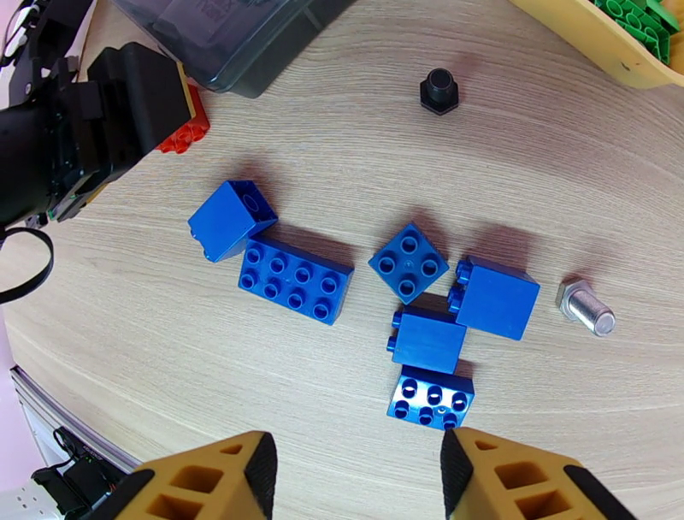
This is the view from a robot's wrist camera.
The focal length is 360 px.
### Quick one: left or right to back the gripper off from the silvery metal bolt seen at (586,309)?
left

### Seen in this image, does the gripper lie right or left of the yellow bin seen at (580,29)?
left

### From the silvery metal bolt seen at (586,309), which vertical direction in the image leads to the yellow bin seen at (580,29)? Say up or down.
up

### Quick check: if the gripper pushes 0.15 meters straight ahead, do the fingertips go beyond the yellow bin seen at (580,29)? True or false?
true

